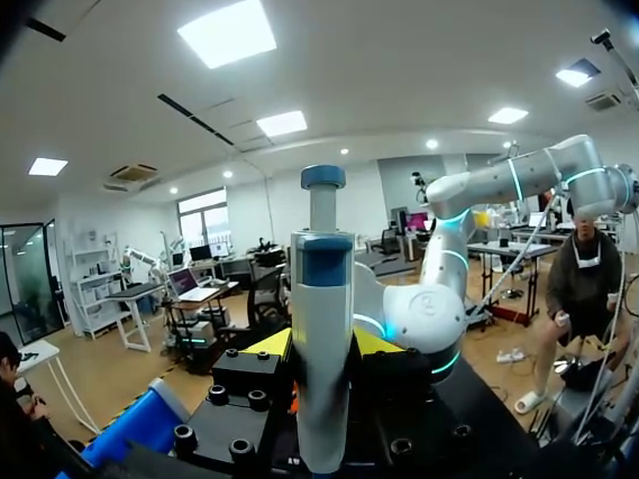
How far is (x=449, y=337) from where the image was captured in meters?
0.229

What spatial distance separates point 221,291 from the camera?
6.693 feet

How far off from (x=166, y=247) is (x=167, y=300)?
1.150 metres

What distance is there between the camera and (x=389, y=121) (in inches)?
129.67

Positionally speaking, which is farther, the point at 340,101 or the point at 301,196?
the point at 301,196

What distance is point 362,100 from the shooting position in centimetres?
256.3

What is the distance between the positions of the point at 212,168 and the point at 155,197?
80.27 inches

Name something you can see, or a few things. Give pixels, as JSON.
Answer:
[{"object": "white pipette", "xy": [322, 331]}]

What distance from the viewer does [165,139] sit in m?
2.404

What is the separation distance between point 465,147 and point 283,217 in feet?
15.075

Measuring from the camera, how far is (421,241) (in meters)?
4.191

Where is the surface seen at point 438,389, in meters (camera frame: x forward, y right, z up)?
(0.441, 0.289, -0.365)

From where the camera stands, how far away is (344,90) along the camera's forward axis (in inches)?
90.04

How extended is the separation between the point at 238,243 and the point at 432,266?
5466 millimetres

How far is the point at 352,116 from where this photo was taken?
3015 millimetres

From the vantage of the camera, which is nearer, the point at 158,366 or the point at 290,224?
the point at 158,366

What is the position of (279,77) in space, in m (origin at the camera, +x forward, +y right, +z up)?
(1.879, -0.387, 1.549)

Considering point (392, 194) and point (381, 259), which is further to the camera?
point (392, 194)
